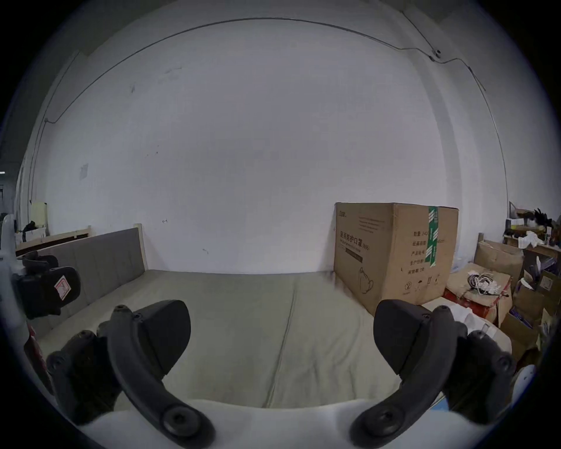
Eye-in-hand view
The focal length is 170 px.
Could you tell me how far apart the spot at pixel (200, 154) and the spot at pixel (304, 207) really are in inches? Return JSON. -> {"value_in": 33.2}
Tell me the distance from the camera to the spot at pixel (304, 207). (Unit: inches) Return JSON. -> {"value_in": 44.7}
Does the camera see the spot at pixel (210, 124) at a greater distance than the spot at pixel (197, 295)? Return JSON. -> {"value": true}
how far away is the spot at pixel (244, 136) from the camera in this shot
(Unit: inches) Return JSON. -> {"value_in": 41.3}
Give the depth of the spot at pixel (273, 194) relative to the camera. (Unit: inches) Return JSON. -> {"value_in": 43.8}
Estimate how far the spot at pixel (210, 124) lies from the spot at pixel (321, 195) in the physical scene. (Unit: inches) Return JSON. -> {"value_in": 38.4}
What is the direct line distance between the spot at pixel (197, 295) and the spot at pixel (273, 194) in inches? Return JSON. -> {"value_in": 31.2}
